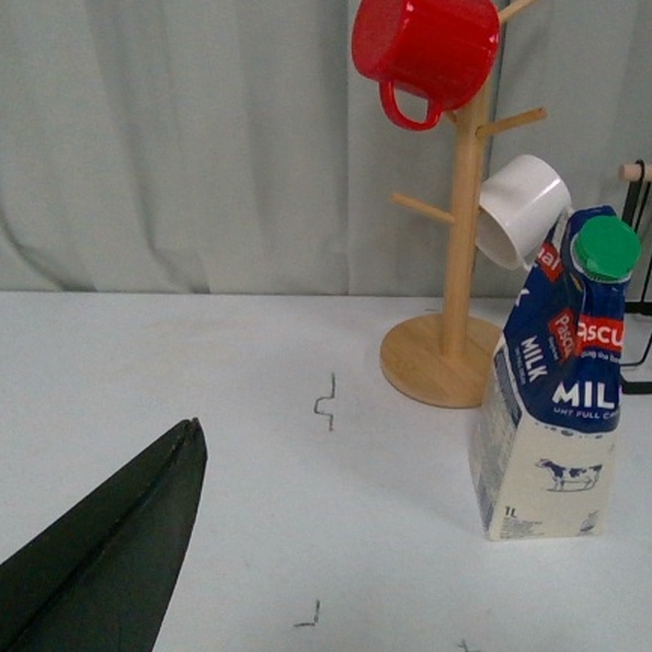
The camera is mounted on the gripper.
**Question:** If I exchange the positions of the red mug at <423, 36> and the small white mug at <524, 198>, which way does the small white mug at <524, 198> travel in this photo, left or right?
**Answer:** left

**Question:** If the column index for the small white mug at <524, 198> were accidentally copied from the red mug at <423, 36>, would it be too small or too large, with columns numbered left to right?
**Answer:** too small

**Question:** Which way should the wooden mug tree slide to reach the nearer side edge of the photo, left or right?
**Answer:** right

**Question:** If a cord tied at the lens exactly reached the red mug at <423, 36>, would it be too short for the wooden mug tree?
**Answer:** yes

